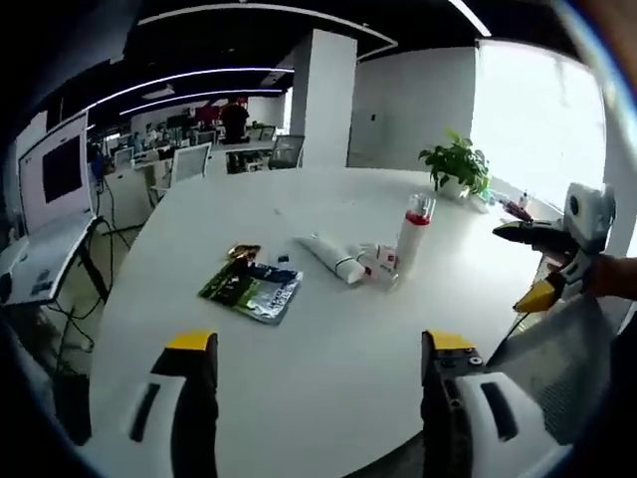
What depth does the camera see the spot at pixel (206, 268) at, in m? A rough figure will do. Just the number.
0.37
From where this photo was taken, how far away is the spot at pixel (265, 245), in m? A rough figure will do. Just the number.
0.45
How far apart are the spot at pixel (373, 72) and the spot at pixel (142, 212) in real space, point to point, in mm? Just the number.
4349
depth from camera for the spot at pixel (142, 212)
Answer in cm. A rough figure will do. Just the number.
189
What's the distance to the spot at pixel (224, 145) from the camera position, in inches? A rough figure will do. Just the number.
99
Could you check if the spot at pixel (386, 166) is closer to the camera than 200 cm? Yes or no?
no
